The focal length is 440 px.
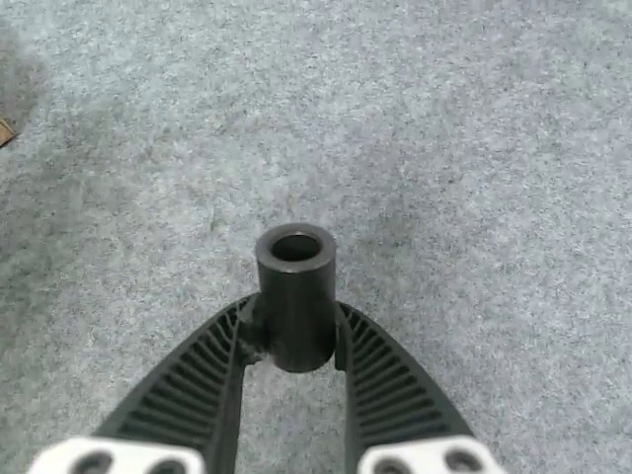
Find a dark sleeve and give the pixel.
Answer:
(296,285)

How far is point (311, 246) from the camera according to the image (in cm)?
12.1

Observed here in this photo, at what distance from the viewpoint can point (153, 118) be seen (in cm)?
30.1

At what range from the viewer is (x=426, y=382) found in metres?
0.094

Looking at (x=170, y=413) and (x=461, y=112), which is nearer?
(x=170, y=413)

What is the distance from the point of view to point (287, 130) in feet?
0.971

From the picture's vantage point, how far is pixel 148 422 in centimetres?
8.3

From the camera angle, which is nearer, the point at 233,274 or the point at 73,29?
the point at 233,274

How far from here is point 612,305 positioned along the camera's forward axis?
0.810ft

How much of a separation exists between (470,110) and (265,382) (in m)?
0.218

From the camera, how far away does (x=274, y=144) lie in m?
0.292

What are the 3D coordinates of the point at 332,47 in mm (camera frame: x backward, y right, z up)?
(-326, 5, 138)

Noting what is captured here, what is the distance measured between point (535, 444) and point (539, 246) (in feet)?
0.354

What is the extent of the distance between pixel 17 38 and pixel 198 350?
0.356 metres

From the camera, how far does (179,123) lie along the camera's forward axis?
29.9cm

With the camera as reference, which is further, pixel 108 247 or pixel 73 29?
pixel 73 29

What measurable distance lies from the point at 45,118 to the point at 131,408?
29.0 centimetres

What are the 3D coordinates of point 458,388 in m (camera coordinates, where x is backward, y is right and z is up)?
(-0.230, 0.069, -0.078)
